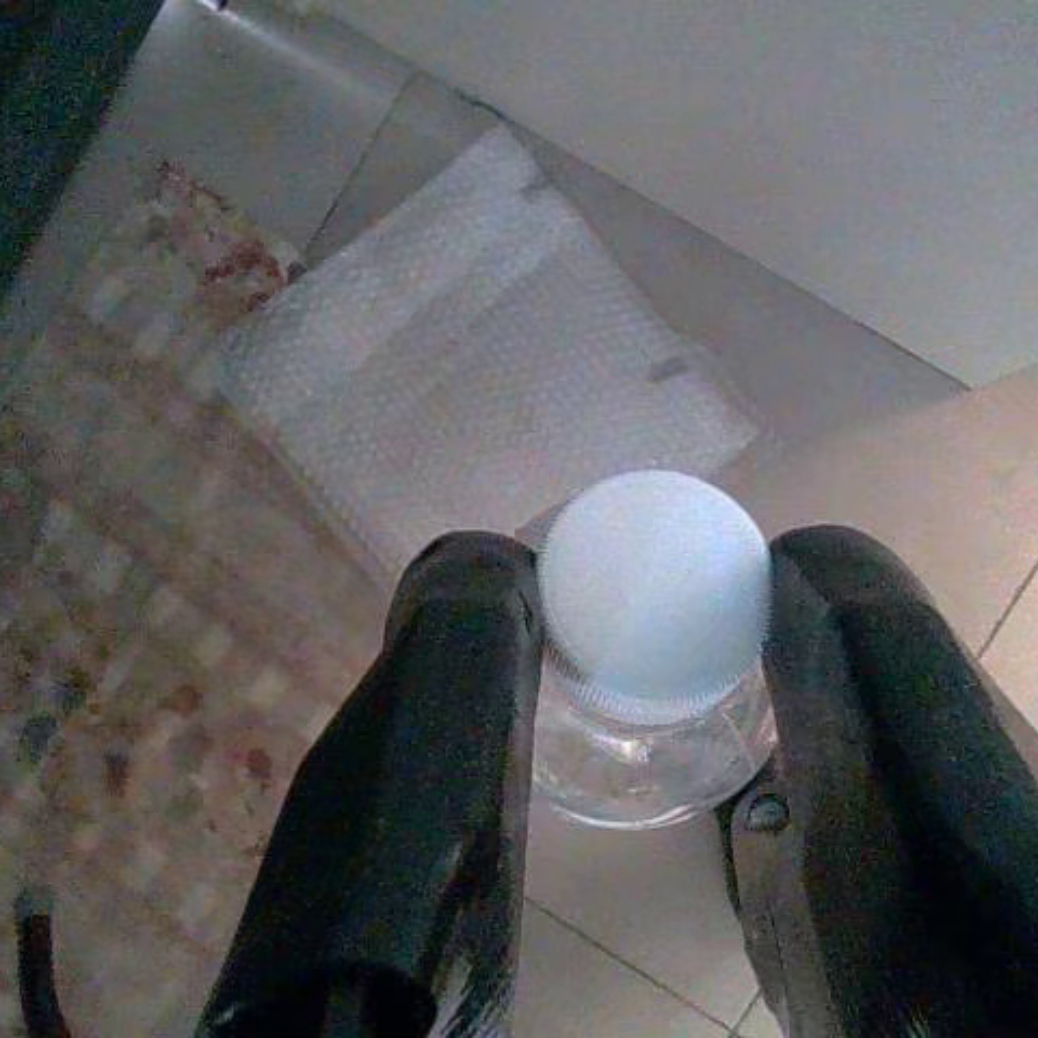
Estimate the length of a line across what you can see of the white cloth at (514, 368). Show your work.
Real size: about 28.0 cm
Opposite edges: (333, 520), (625, 276)
Size in pixels = sqrt((625 - 333)^2 + (520 - 276)^2) = 381 px
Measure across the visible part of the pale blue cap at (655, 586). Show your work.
Real size: about 2.8 cm
Opposite edges: (655, 472), (655, 723)
Size in pixels = 723 - 472 = 251 px
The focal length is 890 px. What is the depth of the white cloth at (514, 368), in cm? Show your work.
Distance from the camera = focal length * real size / size in pixels = 890 * 28.0 / 381 = 65.4 cm
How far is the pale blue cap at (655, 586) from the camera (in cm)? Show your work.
Distance from the camera = focal length * real size / size in pixels = 890 * 2.8 / 251 = 9.9 cm
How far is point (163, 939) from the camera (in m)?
0.684
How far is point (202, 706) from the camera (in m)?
0.678
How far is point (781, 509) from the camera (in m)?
0.633
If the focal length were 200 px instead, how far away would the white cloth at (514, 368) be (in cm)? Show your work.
Distance from the camera = focal length * real size / size in pixels = 200 * 28.0 / 381 = 14.7 cm
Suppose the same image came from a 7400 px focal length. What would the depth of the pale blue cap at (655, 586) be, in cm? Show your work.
Distance from the camera = focal length * real size / size in pixels = 7400 * 2.8 / 251 = 82.5 cm
